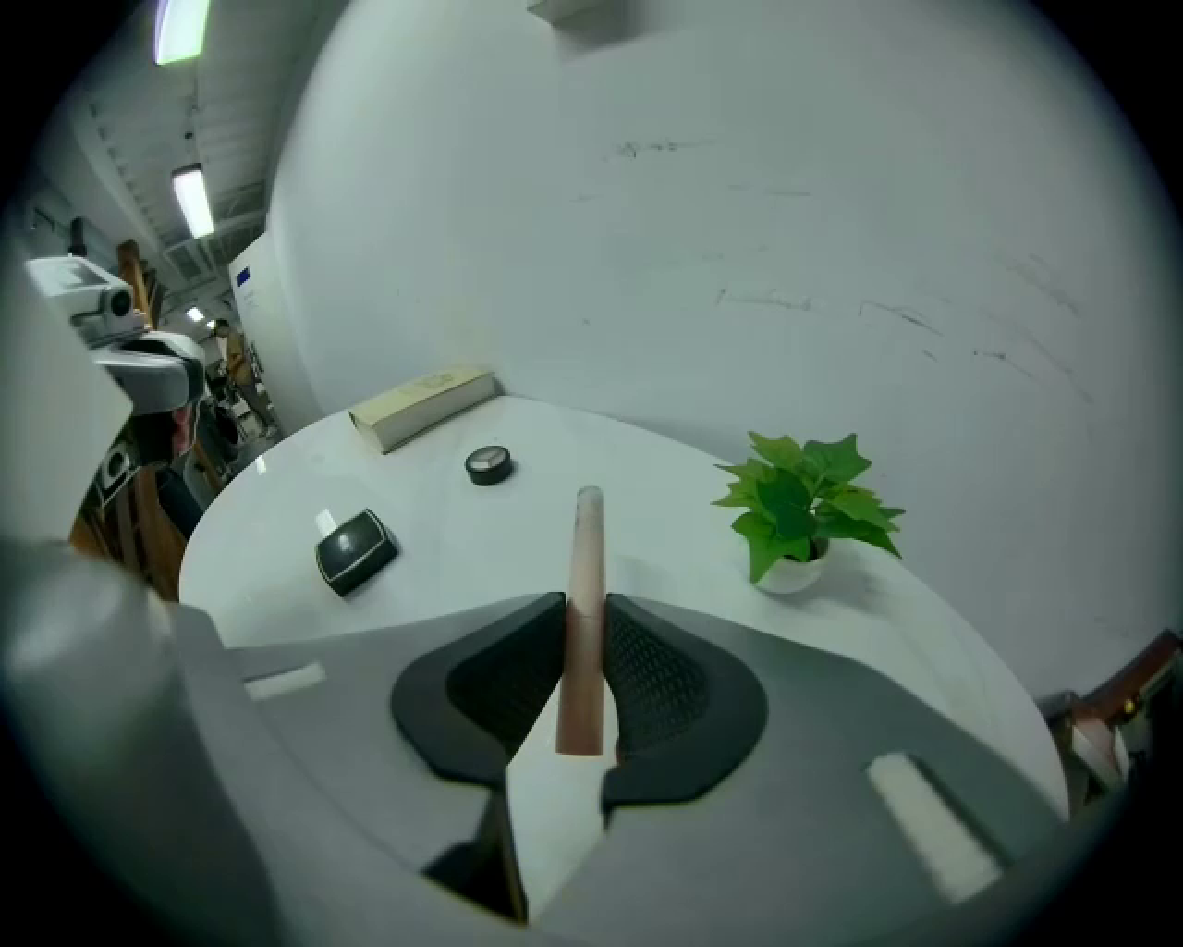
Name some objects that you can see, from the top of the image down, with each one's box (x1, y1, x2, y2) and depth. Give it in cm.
- beige book: [349, 366, 495, 453], 35.5 cm
- green potted plant: [715, 433, 904, 594], 13.7 cm
- round black container: [464, 446, 512, 486], 27.9 cm

